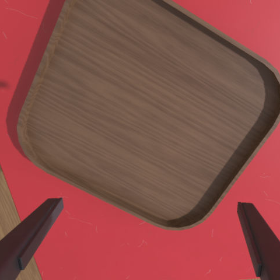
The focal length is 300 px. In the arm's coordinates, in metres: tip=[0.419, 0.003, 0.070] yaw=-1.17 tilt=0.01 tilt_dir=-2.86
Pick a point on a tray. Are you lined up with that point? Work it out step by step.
Tray: at (148, 108)
Where the gripper would land: (166, 111)
Gap right in the picture ≈ -0.014 m
Gap up in the picture ≈ 0.001 m
Picture right, in the arm's axes = (cos(yaw), sin(yaw)) = (cos(-1.17), sin(-1.17)) = (0.390, -0.921)
Picture up, in the arm's axes = (-sin(yaw), cos(yaw)) = (0.921, 0.390)
Move = gap right * picture right + gap up * picture up = -0.014 * (0.390, -0.921) + 0.001 * (0.921, 0.390) = (-0.005, 0.013) m
Target = tip + move = (0.419, 0.003) + (-0.005, 0.013) = (0.414, 0.016) m
Length of the move = sqrt((-0.005)^2 + 0.013^2) = 0.014 m
Lined up (within 0.02 m)? 0.014 < 0.02, so yes
